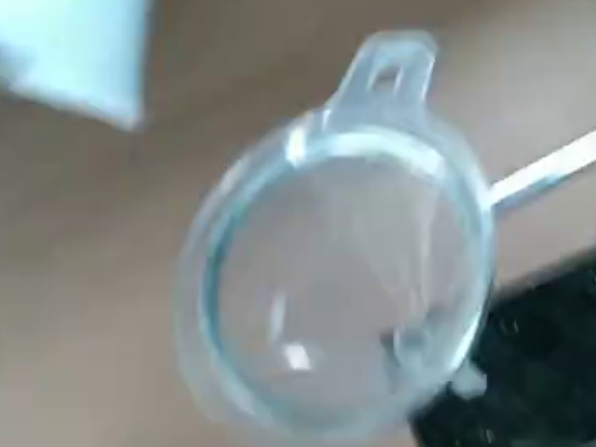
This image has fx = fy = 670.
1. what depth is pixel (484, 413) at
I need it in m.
0.439 m
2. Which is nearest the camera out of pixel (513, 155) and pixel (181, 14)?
pixel (513, 155)
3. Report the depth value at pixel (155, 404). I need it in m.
0.562 m
